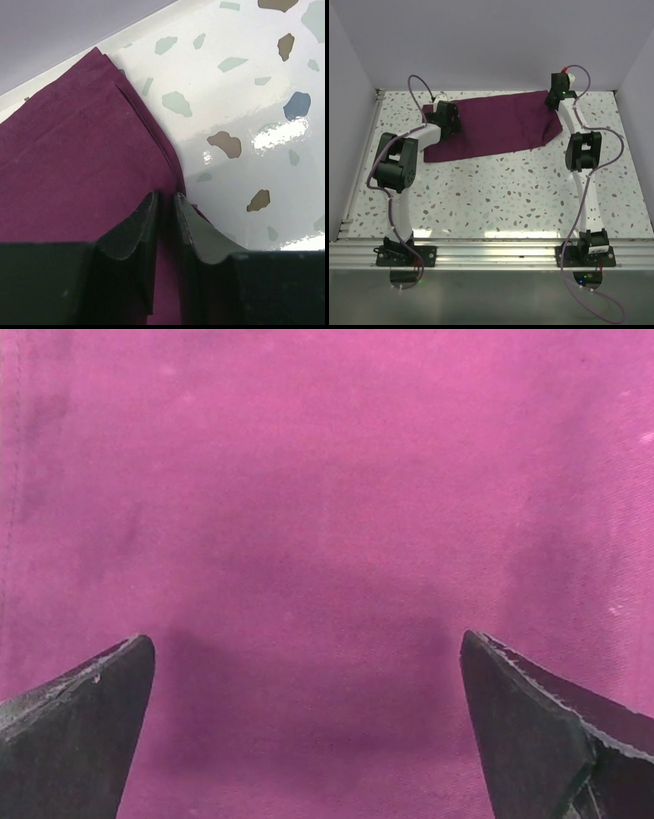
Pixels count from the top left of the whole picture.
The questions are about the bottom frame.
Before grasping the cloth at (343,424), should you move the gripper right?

Yep

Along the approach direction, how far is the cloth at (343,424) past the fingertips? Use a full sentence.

The fingertips would come level with the cloth at (343,424) after a forward move of 64 mm.

